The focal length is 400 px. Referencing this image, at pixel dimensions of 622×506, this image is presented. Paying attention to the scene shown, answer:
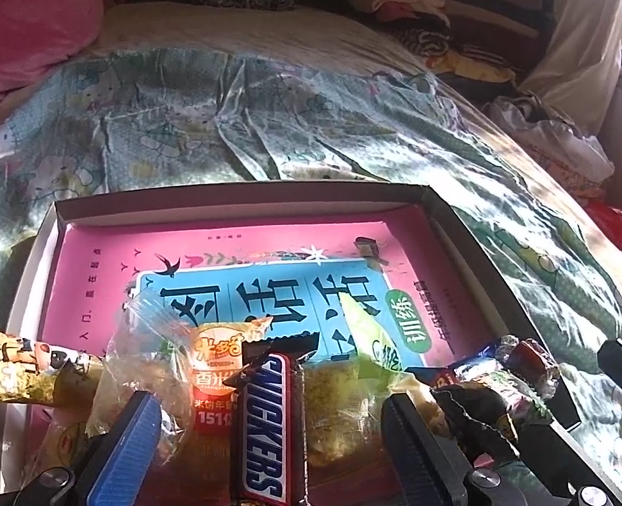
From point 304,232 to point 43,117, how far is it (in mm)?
395

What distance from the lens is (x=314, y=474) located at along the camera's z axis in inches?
5.96

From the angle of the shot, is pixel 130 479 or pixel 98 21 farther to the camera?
pixel 98 21

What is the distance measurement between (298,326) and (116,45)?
0.870m

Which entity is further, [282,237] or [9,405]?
[282,237]

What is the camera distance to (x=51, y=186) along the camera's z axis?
11.44 inches

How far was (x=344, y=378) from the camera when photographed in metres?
0.172

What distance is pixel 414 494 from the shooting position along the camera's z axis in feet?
0.263

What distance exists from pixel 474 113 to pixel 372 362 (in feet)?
2.286

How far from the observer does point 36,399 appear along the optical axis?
4.94 inches

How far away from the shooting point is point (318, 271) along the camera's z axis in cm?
26.7

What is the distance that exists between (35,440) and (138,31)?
1.079m

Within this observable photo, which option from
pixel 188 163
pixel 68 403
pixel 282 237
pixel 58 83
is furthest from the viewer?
pixel 58 83

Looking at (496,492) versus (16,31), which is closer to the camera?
(496,492)

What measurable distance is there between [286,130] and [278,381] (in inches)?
14.45

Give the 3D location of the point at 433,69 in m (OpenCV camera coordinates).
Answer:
(0.493, -0.731, 1.400)

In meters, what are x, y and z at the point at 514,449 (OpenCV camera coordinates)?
(0.085, 0.076, 0.131)

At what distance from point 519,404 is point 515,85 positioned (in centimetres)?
172.6

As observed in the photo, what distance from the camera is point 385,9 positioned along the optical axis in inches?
53.79

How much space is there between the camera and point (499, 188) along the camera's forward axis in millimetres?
447

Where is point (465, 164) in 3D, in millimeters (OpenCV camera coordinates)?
(203, -119, 485)

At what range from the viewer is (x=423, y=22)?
1358 millimetres

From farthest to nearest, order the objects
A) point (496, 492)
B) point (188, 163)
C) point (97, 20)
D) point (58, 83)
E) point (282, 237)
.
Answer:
point (97, 20) → point (58, 83) → point (188, 163) → point (282, 237) → point (496, 492)
